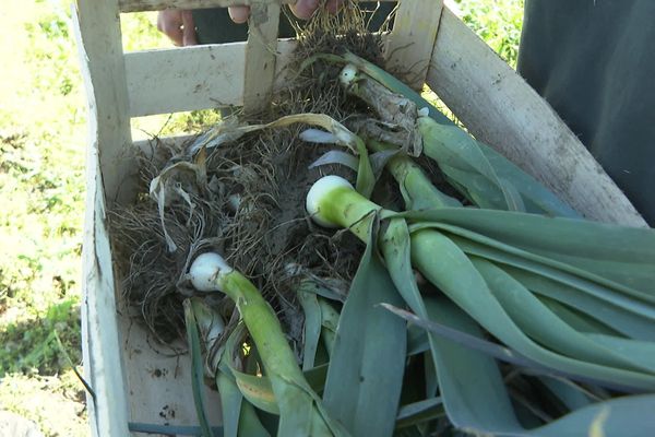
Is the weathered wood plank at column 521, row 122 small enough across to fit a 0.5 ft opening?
Yes
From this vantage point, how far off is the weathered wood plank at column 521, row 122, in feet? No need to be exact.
4
